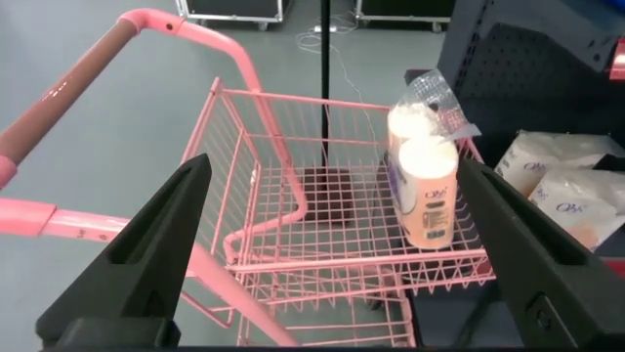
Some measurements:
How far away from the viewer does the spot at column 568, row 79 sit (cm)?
It's about 66 centimetres away.
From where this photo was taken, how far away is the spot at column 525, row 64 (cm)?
The depth is 64 centimetres.
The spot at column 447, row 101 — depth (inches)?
17 inches.
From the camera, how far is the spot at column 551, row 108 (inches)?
It's roughly 28 inches from the lens.
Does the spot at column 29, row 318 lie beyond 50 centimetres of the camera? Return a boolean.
true
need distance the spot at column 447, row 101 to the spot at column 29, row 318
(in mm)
I'd say 1305 millimetres.
